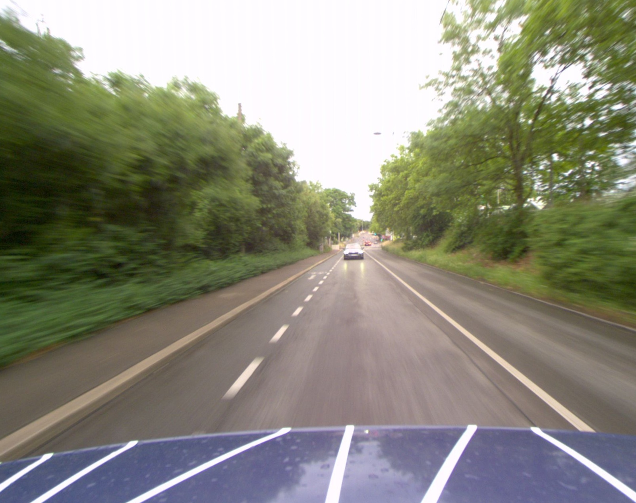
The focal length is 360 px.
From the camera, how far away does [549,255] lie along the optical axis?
9.75 meters

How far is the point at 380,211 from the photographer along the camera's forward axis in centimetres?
6251

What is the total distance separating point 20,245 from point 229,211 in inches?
275

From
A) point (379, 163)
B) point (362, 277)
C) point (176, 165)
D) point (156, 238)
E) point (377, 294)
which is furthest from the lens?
point (379, 163)

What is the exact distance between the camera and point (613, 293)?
7566 mm

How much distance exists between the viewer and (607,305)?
7.31 m

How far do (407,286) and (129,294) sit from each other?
8.48 m

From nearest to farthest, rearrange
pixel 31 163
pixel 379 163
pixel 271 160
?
1. pixel 31 163
2. pixel 271 160
3. pixel 379 163

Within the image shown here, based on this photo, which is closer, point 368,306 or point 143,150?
point 143,150

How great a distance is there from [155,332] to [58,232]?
2.33m

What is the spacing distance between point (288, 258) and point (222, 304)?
13.5m

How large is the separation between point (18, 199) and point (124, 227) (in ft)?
8.28

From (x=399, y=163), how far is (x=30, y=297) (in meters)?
40.7

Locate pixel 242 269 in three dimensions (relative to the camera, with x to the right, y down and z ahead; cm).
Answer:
(-260, 63, 1309)

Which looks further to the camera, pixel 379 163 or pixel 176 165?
pixel 379 163

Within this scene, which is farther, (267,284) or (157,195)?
(267,284)

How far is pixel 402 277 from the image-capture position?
1600cm

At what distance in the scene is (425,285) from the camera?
42.7ft

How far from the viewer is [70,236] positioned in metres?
7.21

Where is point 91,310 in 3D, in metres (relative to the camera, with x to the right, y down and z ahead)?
(-3.78, 0.99, 6.52)

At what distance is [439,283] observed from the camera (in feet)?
45.2

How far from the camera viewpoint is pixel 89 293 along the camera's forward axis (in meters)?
7.14

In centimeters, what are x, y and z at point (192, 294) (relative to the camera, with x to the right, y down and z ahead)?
(-308, 107, 938)
